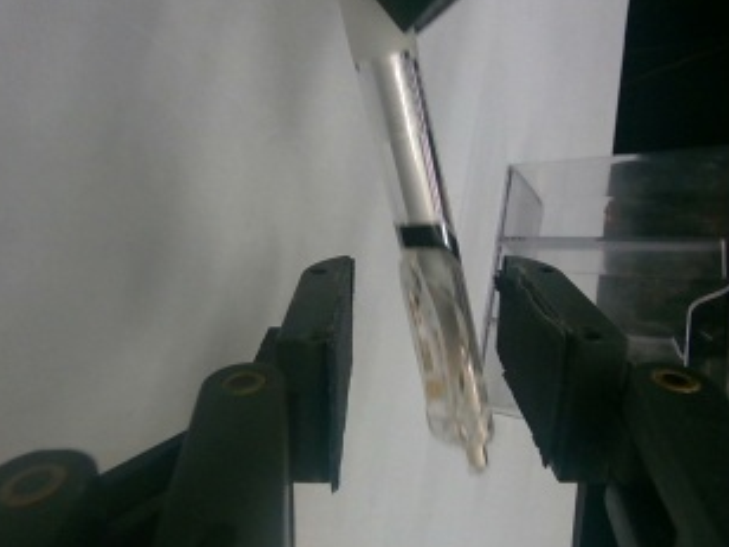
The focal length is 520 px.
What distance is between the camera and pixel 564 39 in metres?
0.335

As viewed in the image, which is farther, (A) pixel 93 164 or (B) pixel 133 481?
(A) pixel 93 164

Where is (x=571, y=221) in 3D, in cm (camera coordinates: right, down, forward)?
(9.7, -2.4, 23.8)

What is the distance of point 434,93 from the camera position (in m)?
0.204

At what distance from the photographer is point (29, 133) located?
9.0 centimetres

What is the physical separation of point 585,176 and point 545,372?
188mm

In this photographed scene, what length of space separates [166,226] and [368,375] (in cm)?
8.8

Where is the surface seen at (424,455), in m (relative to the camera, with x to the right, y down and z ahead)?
(0.025, 0.073, 0.207)

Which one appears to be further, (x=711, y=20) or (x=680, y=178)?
(x=711, y=20)

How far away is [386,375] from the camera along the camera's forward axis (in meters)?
0.183

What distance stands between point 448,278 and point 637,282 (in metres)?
0.150

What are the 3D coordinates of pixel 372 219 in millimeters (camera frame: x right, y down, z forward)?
(3, -18, 172)

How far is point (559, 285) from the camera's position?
0.090 metres

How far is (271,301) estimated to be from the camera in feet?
0.451

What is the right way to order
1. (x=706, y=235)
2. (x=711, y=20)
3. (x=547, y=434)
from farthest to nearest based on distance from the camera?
(x=711, y=20)
(x=706, y=235)
(x=547, y=434)

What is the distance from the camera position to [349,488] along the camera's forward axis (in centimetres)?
16.8

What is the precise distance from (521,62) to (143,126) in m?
0.232

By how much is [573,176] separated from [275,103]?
165 mm

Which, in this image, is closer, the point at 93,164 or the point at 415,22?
the point at 415,22

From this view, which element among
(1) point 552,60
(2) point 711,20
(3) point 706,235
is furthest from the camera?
(2) point 711,20

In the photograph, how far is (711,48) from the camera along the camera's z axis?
1.262m

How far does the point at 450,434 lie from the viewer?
11.3cm

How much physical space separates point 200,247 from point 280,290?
2.8 centimetres
